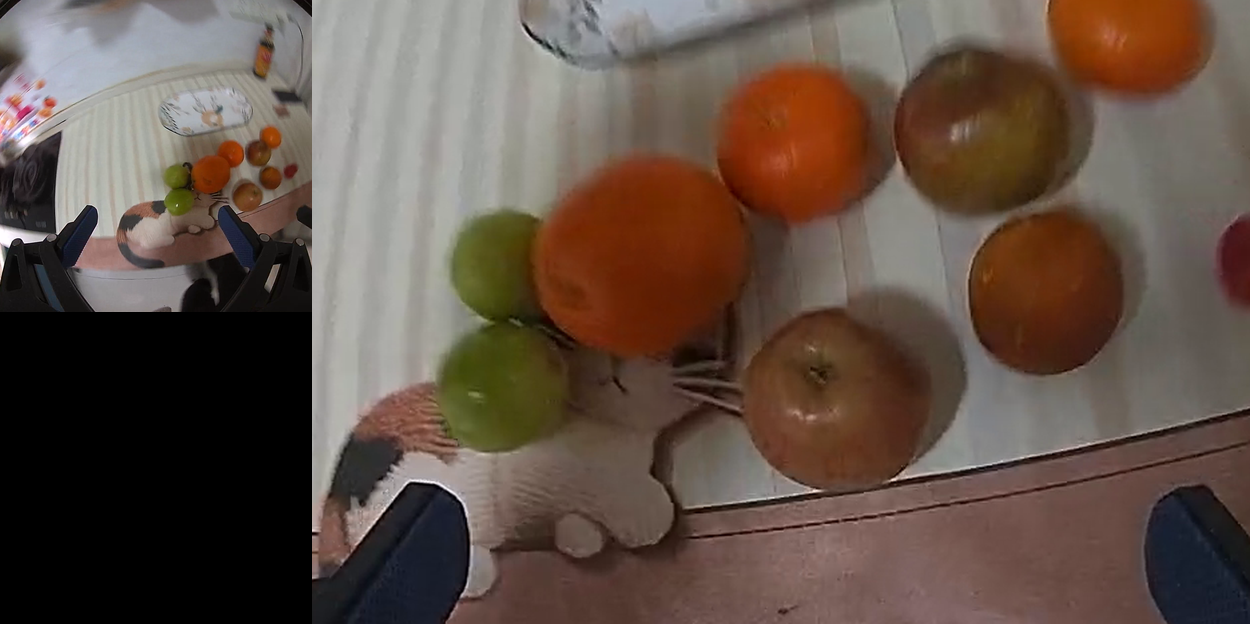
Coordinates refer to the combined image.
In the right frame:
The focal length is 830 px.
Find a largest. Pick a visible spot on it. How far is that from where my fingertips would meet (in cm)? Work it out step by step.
Where the fingertips would meet: pixel (812, 484), depth ≈ 12.9 cm
Largest: pixel (642, 254), depth ≈ 30.2 cm
Forward = object depth − fingertip depth = 30.2 − 12.9 = 17.3 cm
Right of the fingertips ≈ -6.1 cm
Down from the fingertips ≈ -3.7 cm
Total distance = √(forward² + right² + down²) = √(17.3² + (-6.1)² + (-3.7)²) = 18.7 cm
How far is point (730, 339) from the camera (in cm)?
34.8
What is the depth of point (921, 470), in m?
0.302
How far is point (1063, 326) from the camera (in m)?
0.262
